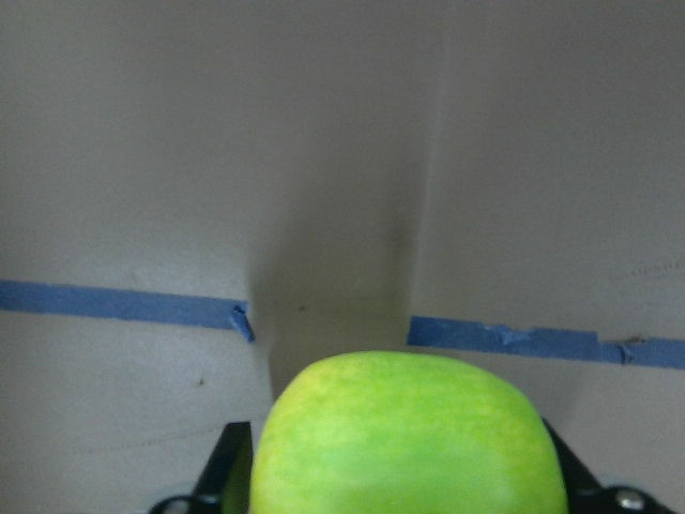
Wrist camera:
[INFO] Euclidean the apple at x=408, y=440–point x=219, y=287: 7.6 centimeters
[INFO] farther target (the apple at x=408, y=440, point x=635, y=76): point x=635, y=76
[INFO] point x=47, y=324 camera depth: 15.9 centimeters
